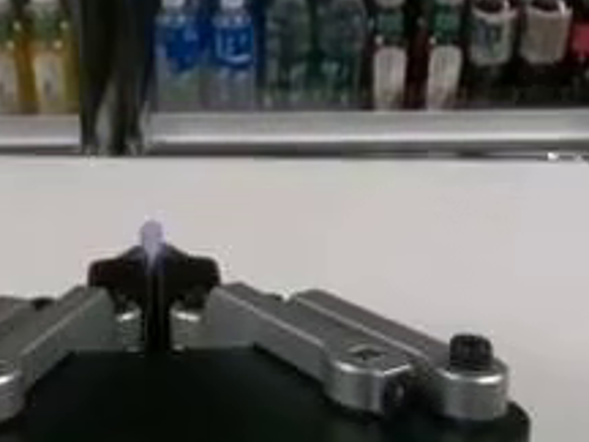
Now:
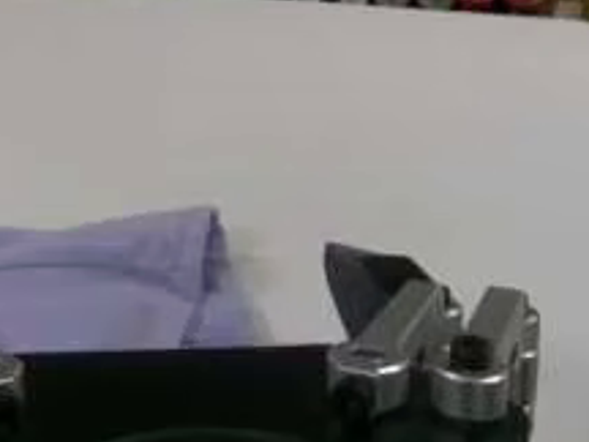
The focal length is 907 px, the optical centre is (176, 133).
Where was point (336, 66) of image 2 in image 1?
[508, 291]
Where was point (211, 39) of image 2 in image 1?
[305, 247]
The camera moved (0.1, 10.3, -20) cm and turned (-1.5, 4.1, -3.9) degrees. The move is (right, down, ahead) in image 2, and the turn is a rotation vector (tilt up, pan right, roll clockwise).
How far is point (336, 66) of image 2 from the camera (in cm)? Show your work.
Match in image 1: (508, 291)
Lens distortion: small
Without the rotation = (508, 291) rotated by (1.5, -4.1, 3.9) degrees = (425, 283)
Parallax in y = 283 - 66 = 217 px
Pixels from centre = 283 - 133 = 150 px
Depth = (focal length · move down - pixels from centre · move ahead) / parallax = (907 · 10.3 - 150 · (-20)) / 217 = (9342.1 - (-3000)) / 217 = 12342.1 / 217 = 56.9 cm
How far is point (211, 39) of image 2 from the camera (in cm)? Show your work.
Match in image 1: (305, 247)
Lens distortion: small
Without the rotation = (305, 247) rotated by (1.5, -4.1, 3.9) degrees = (232, 228)
Parallax in y = 228 - 39 = 189 px
Pixels from centre = 228 - 133 = 95 px
Depth = (focal length · move down - pixels from centre · move ahead) / parallax = (907 · 10.3 - 95 · (-20)) / 189 = (9342.1 - (-1900)) / 189 = 11242.1 / 189 = 59.5 cm
